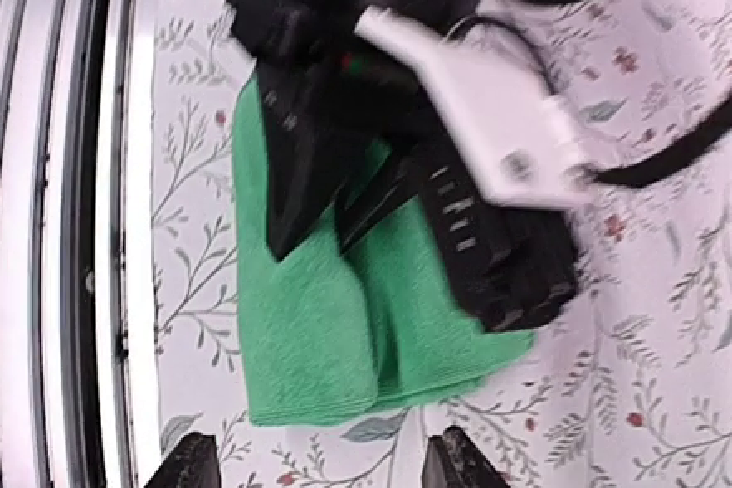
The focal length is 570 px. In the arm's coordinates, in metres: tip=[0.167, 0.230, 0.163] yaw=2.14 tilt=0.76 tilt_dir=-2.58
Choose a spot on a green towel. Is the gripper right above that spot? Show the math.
Green towel: at (357, 334)
Spot straight below the gripper: (318, 397)
Offset right in the picture ≈ 0.016 m
Offset up in the picture ≈ 0.024 m
Picture right, in the arm's axes = (cos(yaw), sin(yaw)) = (cos(2.14), sin(2.14)) = (-0.539, 0.842)
Picture up, in the arm's axes = (-sin(yaw), cos(yaw)) = (-0.842, -0.539)
Move = offset right · picture right + offset up · picture up = 0.016 · (-0.539, 0.842) + 0.024 · (-0.842, -0.539) = (-0.029, 0.001) m
Target = tip + move = (0.167, 0.230) + (-0.029, 0.001) = (0.138, 0.231) m
Distance to move = √((-0.029)² + 0.001²) = 0.029 m
Lined up (within 0.02 m)? 0.029 ≥ 0.02, so no
